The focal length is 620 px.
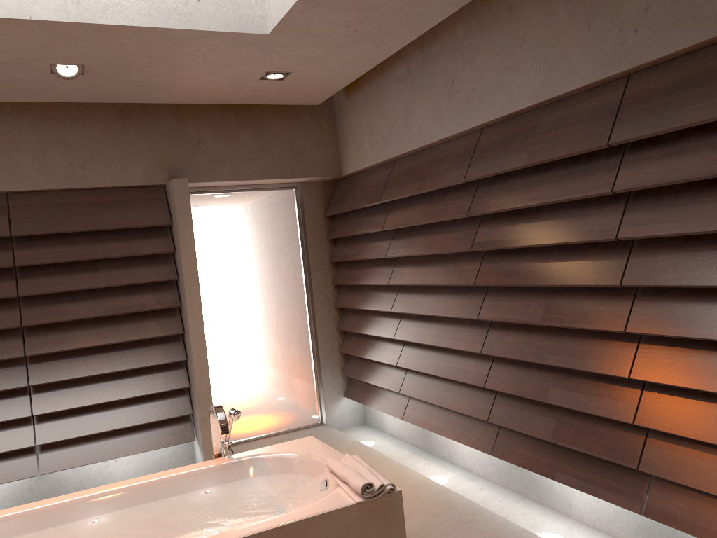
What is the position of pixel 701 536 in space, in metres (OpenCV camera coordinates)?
(1.27, 0.99, 2.30)

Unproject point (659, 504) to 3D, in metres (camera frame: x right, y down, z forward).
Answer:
(1.21, 0.94, 2.49)

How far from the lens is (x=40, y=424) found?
3.97 metres

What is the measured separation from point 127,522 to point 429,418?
82.6 inches

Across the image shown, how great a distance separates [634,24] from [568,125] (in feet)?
1.61

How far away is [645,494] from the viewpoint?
2.56 m

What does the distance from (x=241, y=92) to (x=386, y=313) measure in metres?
1.83

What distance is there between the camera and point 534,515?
3238 millimetres

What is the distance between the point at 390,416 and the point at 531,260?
223 centimetres

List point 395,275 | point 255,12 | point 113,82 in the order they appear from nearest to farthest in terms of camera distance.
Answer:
point 255,12 < point 113,82 < point 395,275

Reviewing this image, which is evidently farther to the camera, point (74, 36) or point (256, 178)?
point (256, 178)

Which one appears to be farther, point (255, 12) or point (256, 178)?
point (256, 178)

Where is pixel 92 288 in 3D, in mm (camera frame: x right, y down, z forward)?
(-1746, 126, 4069)

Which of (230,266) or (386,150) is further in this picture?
(230,266)

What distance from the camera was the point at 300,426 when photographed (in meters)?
5.06

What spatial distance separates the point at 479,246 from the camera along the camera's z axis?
3330 mm

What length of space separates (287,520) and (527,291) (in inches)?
65.7

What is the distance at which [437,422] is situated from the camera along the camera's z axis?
3.95 m

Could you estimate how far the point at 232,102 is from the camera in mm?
4281

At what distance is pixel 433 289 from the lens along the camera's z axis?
392 cm

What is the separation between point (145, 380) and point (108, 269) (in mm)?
793

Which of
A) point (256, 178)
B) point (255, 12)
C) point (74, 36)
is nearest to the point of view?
point (74, 36)

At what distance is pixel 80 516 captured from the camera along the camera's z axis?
254 cm
